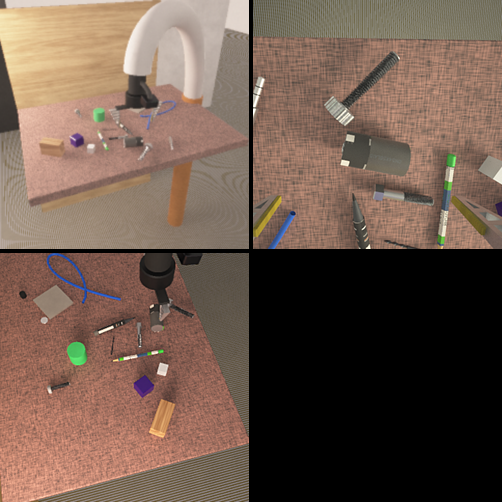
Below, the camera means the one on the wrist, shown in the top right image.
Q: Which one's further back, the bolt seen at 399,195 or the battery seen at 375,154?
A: the bolt
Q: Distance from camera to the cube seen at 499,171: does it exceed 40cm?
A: no
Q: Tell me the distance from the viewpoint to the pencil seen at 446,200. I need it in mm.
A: approximately 195mm
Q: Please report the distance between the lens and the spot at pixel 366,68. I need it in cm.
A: approximately 16.5cm
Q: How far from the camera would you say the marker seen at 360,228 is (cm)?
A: approximately 17.9cm
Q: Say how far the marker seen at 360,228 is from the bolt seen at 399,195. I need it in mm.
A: approximately 55mm
